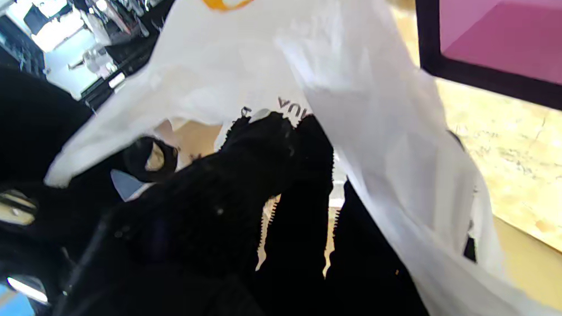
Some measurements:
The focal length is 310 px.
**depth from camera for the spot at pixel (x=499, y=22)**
19.0 centimeters

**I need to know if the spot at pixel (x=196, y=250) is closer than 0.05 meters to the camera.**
No

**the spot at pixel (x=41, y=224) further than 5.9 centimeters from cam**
Yes

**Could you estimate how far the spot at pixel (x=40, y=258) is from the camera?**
10.5 centimeters

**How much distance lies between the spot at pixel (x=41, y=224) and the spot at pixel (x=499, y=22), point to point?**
25.3 centimeters

